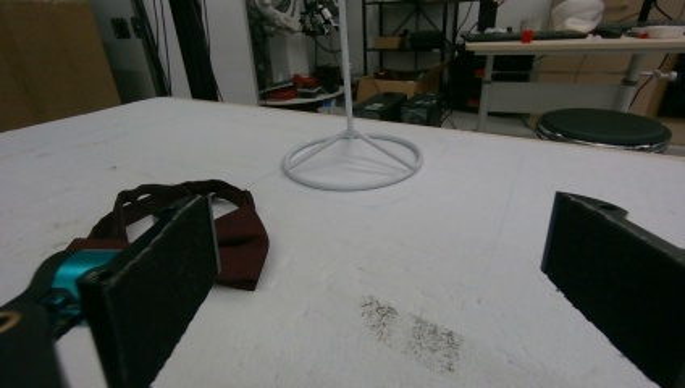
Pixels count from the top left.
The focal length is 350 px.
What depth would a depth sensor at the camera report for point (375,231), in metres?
0.237 m
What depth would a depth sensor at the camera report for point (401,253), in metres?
0.215 m
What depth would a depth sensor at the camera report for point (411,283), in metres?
0.190 m
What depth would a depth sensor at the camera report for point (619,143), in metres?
0.882 m
